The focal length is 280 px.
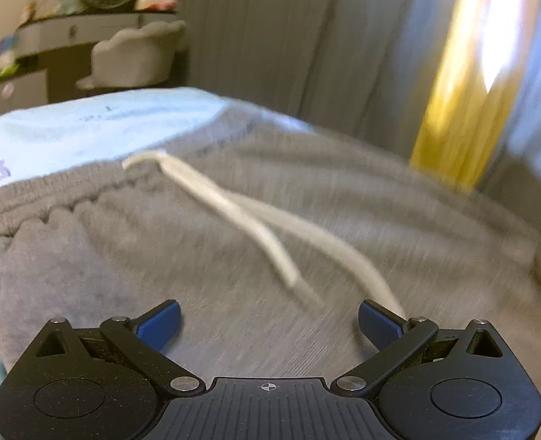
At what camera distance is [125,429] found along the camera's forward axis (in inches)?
1.58

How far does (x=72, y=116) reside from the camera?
1.069ft

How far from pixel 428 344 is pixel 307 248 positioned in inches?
4.39

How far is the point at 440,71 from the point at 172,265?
1120 mm

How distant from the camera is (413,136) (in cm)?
96.0

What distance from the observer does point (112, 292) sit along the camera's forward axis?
12.9 centimetres

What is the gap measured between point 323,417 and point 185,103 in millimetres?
454

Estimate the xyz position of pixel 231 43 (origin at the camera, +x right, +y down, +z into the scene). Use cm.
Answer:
(-18.2, -84.3, 115.0)

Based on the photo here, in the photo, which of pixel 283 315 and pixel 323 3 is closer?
pixel 283 315

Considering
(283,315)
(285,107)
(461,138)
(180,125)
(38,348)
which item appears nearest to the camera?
(38,348)

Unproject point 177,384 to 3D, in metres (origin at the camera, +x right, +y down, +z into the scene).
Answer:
(-0.023, 0.040, 0.058)

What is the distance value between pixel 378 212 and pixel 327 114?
3.052ft

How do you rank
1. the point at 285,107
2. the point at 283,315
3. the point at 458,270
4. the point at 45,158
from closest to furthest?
the point at 283,315
the point at 458,270
the point at 45,158
the point at 285,107

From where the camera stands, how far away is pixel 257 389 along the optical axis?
0.06m

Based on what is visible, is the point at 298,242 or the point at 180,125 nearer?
the point at 298,242

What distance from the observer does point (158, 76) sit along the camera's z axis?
1218 millimetres

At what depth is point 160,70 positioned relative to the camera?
1.21m

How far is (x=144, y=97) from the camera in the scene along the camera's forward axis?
42.4 cm

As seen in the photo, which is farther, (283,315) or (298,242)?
(298,242)

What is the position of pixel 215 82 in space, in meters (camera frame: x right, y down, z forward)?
(-0.271, -0.692, 1.286)

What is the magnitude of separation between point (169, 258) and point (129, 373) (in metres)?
0.10

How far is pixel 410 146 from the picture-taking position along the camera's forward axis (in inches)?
38.65

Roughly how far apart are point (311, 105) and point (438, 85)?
51.6 cm
